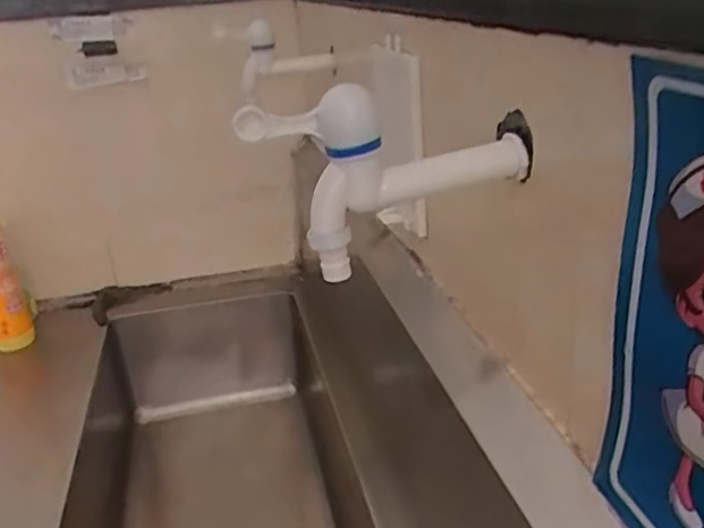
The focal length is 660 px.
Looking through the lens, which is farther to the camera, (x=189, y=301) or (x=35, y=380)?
(x=189, y=301)

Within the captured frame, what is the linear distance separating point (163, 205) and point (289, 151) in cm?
55.2

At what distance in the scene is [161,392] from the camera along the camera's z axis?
1119 mm

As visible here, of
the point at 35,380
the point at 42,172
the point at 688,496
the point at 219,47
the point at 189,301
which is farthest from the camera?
the point at 42,172

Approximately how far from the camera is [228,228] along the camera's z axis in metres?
1.411

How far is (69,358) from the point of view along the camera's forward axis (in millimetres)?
1019

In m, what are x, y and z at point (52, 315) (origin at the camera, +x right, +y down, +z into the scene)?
(-0.494, 0.085, 1.081)

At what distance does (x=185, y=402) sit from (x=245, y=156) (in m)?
0.497

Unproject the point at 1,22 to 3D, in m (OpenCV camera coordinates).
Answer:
(-0.876, -0.605, 1.639)

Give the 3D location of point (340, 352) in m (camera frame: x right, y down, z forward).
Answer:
(-0.019, 0.152, 1.121)

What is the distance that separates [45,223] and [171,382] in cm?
83.8

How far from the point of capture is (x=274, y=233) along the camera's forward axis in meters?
1.280

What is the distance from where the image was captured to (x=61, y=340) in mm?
1047

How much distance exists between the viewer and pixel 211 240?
146.4 centimetres

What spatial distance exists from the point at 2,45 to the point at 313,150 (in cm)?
109.1

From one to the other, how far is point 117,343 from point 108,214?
2.085 ft

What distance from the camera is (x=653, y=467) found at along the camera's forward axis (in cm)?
27.3

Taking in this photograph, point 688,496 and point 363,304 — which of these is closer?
point 688,496

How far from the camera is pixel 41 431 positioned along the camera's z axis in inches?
36.21

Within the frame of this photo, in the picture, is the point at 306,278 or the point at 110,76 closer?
the point at 110,76

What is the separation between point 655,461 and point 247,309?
92.2 cm

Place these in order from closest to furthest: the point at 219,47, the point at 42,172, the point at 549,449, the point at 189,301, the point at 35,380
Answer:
the point at 549,449 < the point at 35,380 < the point at 189,301 < the point at 219,47 < the point at 42,172

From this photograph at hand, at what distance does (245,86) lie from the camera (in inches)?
31.66
